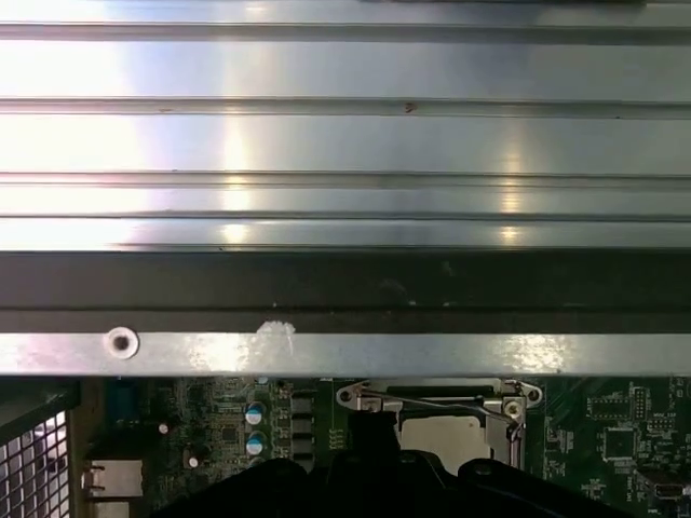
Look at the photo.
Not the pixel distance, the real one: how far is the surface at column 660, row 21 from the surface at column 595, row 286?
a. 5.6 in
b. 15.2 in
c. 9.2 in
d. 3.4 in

c

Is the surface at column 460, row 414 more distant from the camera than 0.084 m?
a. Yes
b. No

a

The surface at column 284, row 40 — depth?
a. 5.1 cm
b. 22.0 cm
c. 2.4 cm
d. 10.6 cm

b

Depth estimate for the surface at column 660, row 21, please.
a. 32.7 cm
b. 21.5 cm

b

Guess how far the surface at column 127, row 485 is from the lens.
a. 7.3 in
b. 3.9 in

a

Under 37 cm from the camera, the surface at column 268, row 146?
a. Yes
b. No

a

